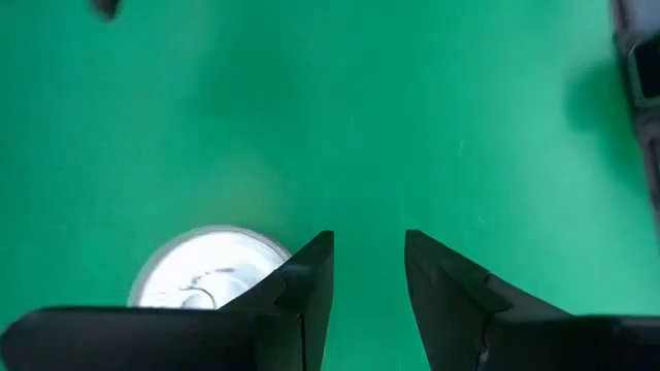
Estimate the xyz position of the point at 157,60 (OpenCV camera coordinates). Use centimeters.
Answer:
(-11.2, -8.2, 21.1)

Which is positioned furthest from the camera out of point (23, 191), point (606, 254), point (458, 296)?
point (606, 254)

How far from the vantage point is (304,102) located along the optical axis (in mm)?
214

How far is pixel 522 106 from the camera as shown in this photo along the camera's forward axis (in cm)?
22.7

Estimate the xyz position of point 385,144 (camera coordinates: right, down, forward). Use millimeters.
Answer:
(33, -28, 215)

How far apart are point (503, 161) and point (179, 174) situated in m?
0.206

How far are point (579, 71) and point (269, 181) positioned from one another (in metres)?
0.229

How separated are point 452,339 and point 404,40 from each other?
0.206 m

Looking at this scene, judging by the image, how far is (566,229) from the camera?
217mm

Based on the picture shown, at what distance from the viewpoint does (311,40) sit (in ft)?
0.726

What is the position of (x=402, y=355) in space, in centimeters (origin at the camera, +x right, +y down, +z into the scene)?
(4.1, 9.9, 19.7)

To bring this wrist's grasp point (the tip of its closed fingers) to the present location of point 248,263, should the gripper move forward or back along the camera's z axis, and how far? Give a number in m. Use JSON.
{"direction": "forward", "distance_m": 0.062}

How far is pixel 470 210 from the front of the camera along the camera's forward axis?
0.213 meters

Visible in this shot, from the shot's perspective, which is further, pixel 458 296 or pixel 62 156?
pixel 62 156

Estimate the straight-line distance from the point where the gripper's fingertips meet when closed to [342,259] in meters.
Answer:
0.095

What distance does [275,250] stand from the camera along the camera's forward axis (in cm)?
18.9

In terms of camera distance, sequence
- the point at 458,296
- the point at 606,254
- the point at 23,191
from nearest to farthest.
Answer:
the point at 458,296
the point at 23,191
the point at 606,254

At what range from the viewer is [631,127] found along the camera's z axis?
0.232 m

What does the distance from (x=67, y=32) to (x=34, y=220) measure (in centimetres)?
11.8

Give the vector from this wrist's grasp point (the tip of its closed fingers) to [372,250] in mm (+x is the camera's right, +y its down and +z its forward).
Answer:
(14, 19, 95)

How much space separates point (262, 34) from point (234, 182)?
10.0 centimetres

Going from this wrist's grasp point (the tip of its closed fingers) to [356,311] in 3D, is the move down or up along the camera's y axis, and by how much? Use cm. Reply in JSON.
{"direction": "down", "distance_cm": 5.4}

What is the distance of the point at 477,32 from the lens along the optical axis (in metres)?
0.233

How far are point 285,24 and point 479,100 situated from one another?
14.0 cm

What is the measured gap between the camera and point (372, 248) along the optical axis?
0.204 m

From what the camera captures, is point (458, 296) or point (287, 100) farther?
point (287, 100)
